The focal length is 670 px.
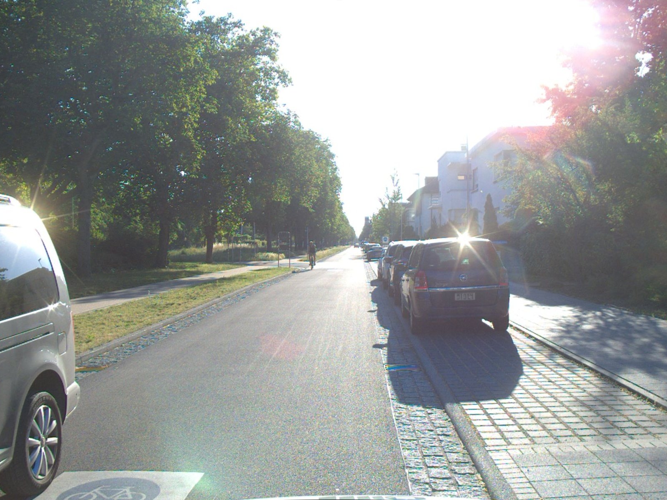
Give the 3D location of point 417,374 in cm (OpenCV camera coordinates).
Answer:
(108, 151, 860)

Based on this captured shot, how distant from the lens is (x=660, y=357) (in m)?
8.49

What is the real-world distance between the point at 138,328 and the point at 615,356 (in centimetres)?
838

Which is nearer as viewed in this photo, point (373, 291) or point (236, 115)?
point (373, 291)

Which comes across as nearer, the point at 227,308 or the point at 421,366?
the point at 421,366

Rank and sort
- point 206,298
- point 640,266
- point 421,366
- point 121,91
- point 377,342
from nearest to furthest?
point 421,366 < point 377,342 < point 640,266 < point 206,298 < point 121,91

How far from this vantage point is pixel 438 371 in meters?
8.60

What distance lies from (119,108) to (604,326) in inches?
648

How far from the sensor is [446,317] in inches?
443

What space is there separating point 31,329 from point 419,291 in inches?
317

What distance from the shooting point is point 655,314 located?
12307mm

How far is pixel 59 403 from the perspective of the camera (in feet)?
14.8

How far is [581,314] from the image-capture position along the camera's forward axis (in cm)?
1318

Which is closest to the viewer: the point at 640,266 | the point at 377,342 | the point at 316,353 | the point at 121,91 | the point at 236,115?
the point at 316,353

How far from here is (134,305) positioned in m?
16.9

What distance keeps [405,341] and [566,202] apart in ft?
32.0

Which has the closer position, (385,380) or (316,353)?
(385,380)

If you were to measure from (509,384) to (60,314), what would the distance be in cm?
489

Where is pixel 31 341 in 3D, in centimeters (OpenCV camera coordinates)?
(-183, 53, 409)

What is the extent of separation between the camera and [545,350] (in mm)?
9720

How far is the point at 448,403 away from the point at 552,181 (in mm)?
14930

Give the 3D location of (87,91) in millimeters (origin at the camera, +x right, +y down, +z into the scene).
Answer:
(-9232, -5691, 25311)

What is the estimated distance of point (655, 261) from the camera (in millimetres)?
16714
